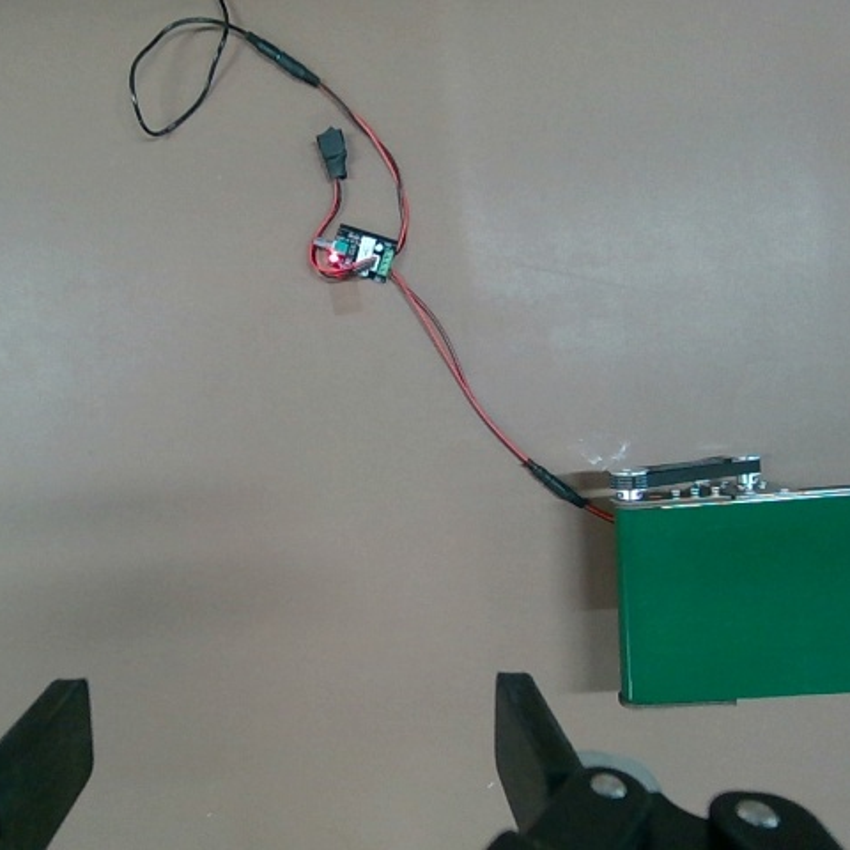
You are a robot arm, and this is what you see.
would 30 in of forward travel leave the gripper short of the small circuit board at pixel (353, 247)
Reply YES or NO.

NO

You're looking through the wrist camera. How would you move to aim straight at the small circuit board at pixel (353, 247)? Give it in inches. Round it. Leave out the unit. Use signs: + is right and up.

[1, 7]

